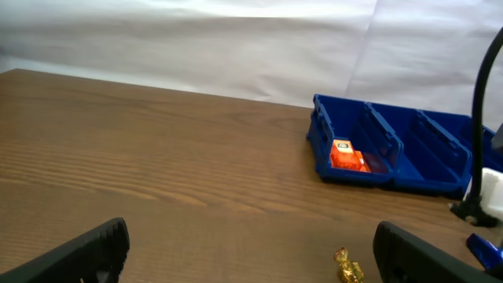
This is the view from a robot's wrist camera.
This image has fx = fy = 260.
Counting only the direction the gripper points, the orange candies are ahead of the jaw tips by 28.2 cm.
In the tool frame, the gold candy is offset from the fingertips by 9.7 cm to the right, 15.7 cm down and 11.0 cm forward.
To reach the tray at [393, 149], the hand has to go right.
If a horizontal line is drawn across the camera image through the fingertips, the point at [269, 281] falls below it.
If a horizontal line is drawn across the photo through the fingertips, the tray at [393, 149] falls above it.
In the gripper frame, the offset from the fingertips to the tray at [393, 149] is 19.2 cm to the right, 9.5 cm down and 25.7 cm forward.
